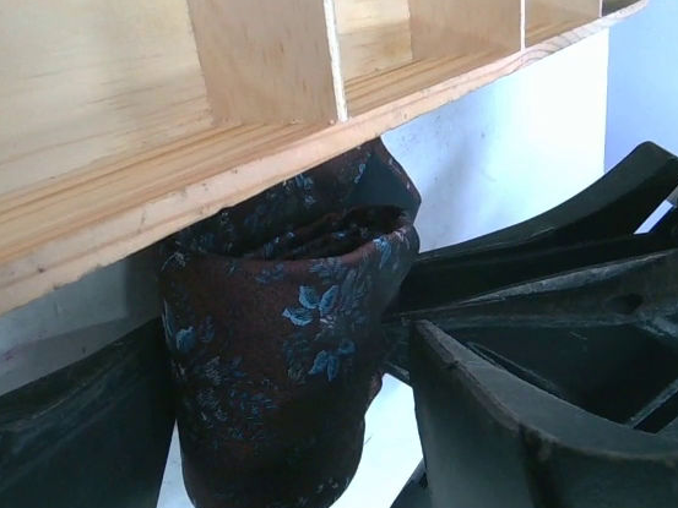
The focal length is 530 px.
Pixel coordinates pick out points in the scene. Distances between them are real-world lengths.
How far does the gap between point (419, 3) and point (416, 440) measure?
218mm

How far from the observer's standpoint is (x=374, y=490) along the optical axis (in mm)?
263

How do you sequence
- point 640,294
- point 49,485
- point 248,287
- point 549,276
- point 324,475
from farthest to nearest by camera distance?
point 549,276, point 640,294, point 324,475, point 248,287, point 49,485

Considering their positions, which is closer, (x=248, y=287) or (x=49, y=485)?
(x=49, y=485)

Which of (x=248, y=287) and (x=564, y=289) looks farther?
(x=564, y=289)

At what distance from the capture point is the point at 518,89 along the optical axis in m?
0.333

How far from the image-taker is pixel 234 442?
117 millimetres

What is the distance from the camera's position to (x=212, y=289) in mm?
106

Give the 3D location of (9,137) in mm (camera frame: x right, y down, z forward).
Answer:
(-69, -24, 107)

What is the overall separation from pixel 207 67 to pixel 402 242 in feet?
0.230

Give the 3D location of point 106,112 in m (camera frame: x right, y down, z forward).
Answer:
(-0.055, -0.034, 0.123)

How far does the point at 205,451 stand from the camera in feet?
0.394

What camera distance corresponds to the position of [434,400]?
11.4cm

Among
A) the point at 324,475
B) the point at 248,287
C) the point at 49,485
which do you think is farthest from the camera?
the point at 324,475

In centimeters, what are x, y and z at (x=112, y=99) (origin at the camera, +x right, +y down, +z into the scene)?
(-5.4, -3.7, 12.4)

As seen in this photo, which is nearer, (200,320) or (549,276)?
(200,320)

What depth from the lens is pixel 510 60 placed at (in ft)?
0.638

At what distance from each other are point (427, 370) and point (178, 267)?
60 mm

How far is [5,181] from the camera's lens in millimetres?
107

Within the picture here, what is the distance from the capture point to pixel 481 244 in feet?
0.664

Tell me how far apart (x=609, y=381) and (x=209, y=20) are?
0.521ft

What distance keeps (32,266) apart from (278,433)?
6.7cm

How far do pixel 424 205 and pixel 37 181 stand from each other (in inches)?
7.23
